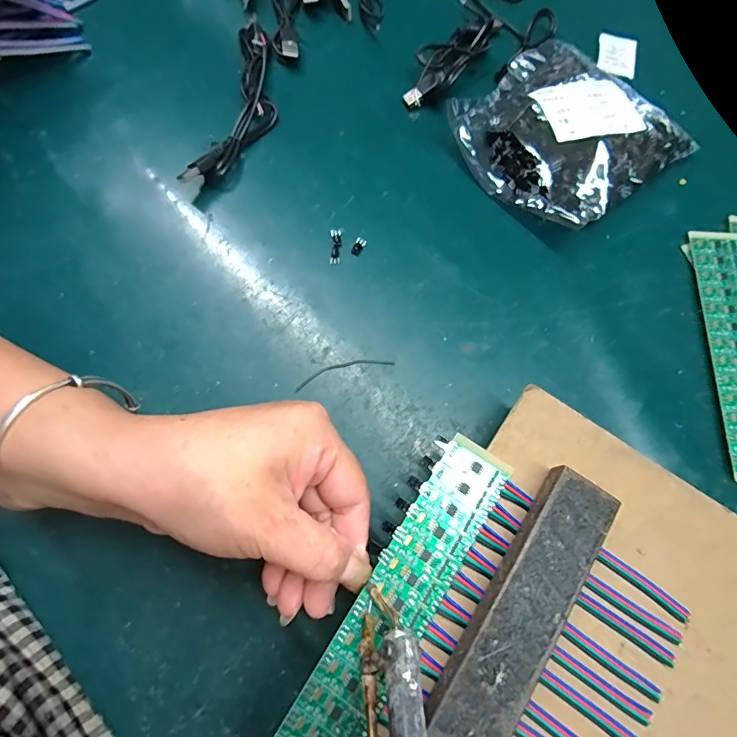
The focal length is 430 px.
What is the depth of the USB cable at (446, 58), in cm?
33.9
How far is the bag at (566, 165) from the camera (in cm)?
30.9
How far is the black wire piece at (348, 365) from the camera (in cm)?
26.7
